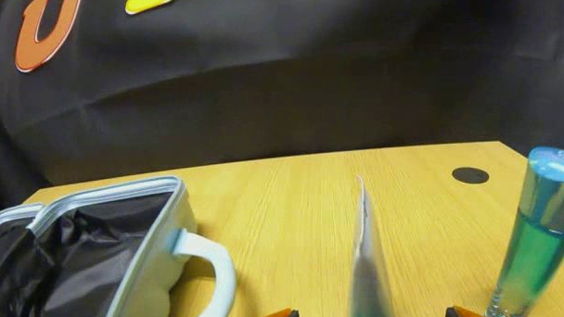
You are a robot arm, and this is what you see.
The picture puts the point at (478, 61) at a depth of 37.2 cm.
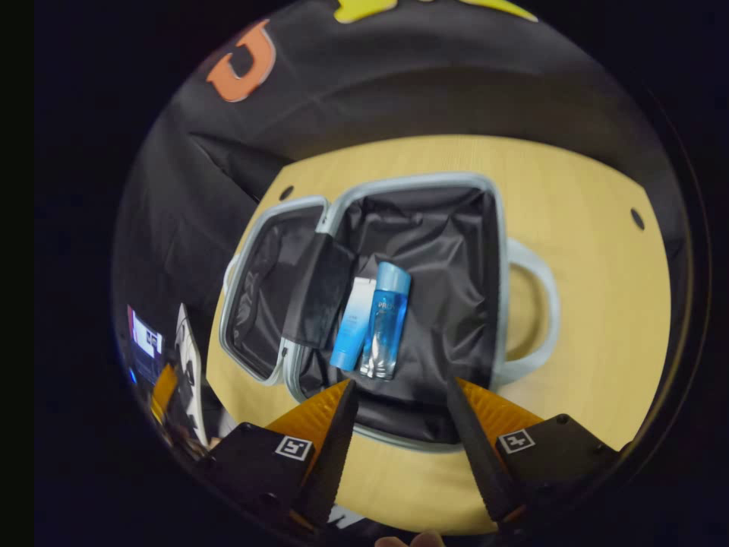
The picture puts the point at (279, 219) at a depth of 44.6 cm.
